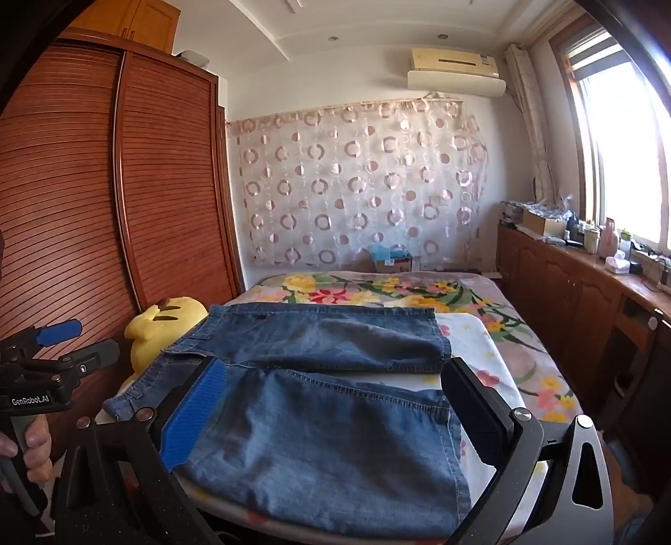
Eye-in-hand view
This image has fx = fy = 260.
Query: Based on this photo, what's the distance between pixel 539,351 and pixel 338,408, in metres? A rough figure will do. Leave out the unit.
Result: 0.8
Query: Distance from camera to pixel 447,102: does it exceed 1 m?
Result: Yes.
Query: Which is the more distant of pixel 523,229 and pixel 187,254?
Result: pixel 523,229
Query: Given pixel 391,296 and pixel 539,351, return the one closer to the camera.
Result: pixel 539,351
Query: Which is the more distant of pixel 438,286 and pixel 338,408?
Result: pixel 438,286
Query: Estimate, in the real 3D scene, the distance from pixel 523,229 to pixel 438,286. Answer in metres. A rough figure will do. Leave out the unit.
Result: 0.9
